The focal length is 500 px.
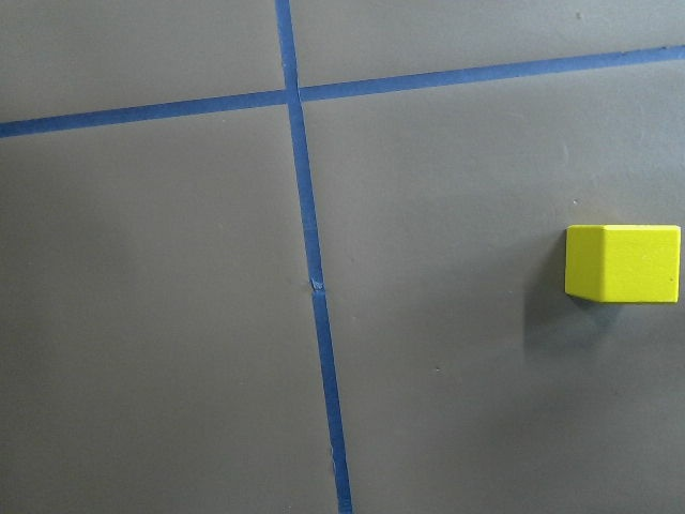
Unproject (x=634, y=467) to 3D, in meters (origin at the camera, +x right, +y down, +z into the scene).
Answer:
(0.213, 0.152, 0.362)

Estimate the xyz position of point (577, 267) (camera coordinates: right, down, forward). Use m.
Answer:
(0.159, 0.005, 0.337)

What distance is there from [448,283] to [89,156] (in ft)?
0.87

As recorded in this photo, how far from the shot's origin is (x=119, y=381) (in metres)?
0.35

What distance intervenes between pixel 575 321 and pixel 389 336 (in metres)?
0.13

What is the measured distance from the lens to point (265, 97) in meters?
0.34

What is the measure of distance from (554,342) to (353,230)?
16.5 centimetres

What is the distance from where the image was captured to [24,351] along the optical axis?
345 mm

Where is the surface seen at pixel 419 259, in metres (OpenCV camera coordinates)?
(0.054, 0.000, 0.351)

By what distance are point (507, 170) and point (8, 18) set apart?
0.36 m

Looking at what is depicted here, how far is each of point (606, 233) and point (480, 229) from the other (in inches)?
3.15

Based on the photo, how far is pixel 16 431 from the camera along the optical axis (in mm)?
347

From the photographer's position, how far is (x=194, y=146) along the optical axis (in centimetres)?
34.3

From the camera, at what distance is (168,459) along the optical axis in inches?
13.82

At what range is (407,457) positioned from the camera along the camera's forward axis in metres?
0.36

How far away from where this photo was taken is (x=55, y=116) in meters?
0.34

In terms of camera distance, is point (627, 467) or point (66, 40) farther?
point (627, 467)

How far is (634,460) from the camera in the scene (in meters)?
0.36

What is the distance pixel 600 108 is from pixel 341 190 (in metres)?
0.19
